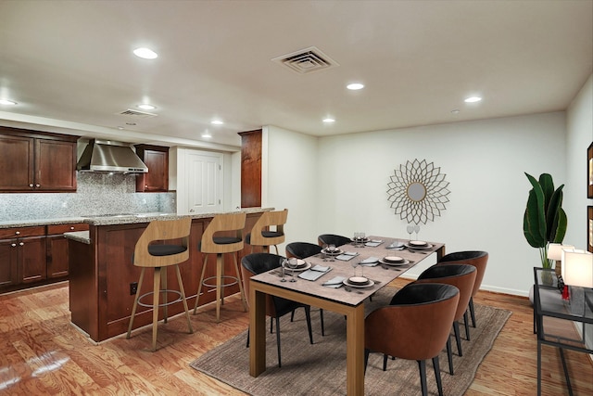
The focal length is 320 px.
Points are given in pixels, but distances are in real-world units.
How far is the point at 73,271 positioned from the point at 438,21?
12.7 ft

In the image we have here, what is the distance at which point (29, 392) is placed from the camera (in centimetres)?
221

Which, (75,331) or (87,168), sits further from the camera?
(87,168)

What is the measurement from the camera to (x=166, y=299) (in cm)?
339

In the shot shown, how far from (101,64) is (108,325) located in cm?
231

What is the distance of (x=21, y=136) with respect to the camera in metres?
4.60

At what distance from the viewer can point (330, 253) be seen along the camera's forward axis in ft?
9.94

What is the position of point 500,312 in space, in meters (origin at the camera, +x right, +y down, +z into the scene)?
(2.35, 1.32, 3.65)

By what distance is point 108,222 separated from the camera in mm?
2898

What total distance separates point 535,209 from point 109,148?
6.21 metres

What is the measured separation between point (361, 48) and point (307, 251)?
2.15 metres

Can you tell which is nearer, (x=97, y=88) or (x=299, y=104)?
(x=97, y=88)

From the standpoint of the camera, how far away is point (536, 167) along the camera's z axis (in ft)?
13.5

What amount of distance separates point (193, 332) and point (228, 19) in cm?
275

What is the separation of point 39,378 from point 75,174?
3761 millimetres

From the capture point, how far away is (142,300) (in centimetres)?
330

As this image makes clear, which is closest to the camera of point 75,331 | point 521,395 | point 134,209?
point 521,395

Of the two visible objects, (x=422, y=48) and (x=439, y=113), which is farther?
(x=439, y=113)

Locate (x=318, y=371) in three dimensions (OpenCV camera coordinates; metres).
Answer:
(0.17, 1.35, 2.46)

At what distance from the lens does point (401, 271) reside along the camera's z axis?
259 cm

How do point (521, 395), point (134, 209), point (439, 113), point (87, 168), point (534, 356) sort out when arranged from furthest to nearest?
point (134, 209) > point (87, 168) > point (439, 113) > point (534, 356) > point (521, 395)

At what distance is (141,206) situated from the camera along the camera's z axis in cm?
639

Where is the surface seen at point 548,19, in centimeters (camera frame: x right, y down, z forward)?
(146, -103, 183)
